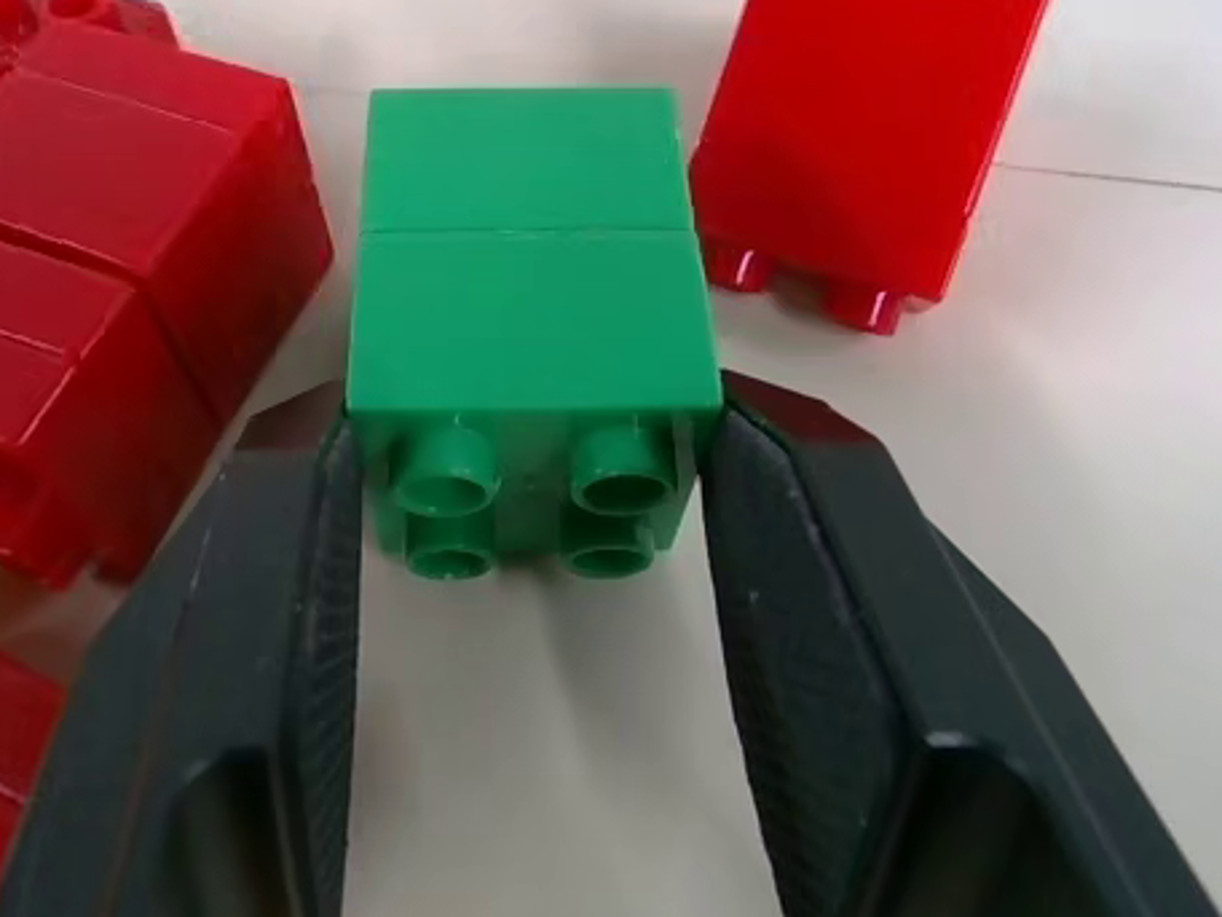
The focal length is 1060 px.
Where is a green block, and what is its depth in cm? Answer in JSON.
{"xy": [534, 390], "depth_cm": 8.7}
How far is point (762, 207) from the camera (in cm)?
11.4
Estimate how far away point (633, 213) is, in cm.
9.8
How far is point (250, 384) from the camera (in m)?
0.12
